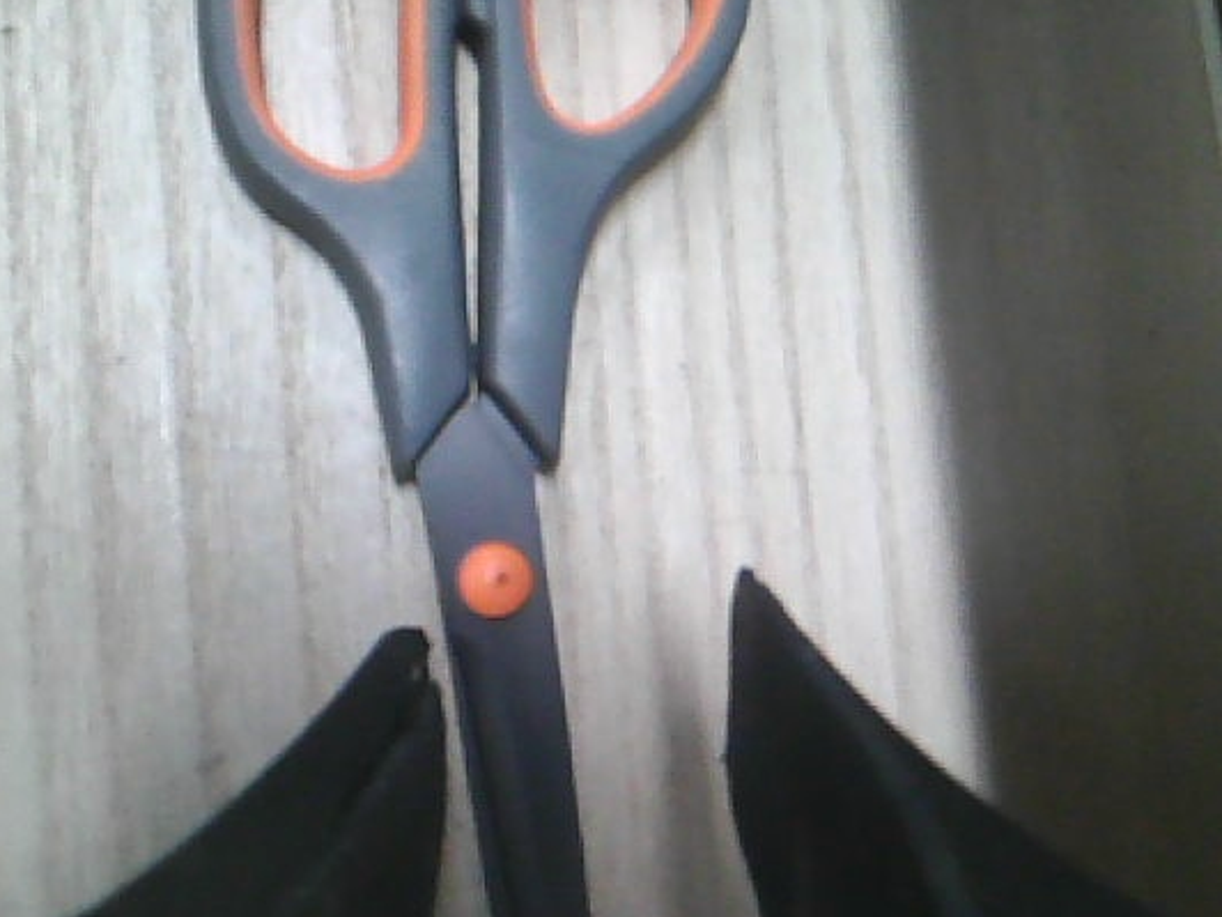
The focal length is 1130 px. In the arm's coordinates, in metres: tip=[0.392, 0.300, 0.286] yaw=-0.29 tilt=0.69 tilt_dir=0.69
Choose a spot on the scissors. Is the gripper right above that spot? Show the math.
Scissors: at (469, 401)
Going straight down, the gripper lands at: (490, 692)
Offset right in the picture ≈ -0.002 m
Offset up in the picture ≈ 0.038 m
Picture right, in the arm's axes = (cos(yaw), sin(yaw)) = (cos(-0.29), sin(-0.29)) = (0.958, -0.286)
Picture up, in the arm's axes = (-sin(yaw), cos(yaw)) = (0.286, 0.958)
Move = offset right · picture right + offset up · picture up = -0.002 · (0.958, -0.286) + 0.038 · (0.286, 0.958) = (0.009, 0.037) m
Goal = tip + move = (0.392, 0.300) + (0.009, 0.037) = (0.401, 0.337) m
Distance to move = √(0.009² + 0.037²) = 0.038 m
Lined up (within 0.02 m)? 0.038 ≥ 0.02, so no
